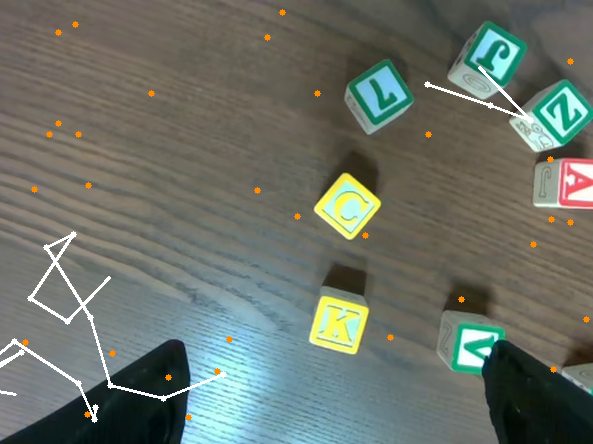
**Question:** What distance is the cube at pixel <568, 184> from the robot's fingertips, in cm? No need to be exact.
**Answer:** 21 centimetres

